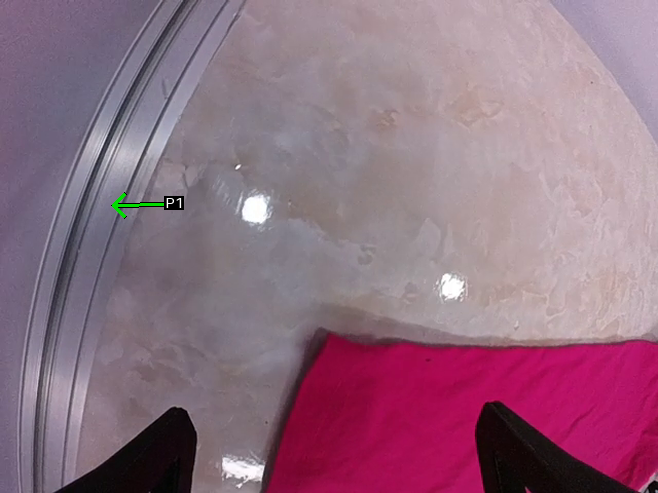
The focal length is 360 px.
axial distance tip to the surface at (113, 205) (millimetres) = 56
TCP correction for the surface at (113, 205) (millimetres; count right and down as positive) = (-85, -48)
